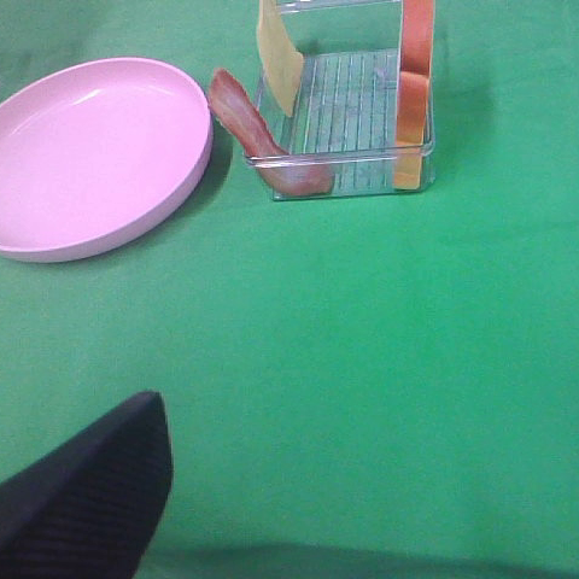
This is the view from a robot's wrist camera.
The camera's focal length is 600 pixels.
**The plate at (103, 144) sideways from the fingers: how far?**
Left: 0.211 metres

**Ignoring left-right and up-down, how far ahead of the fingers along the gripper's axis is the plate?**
0.393 metres

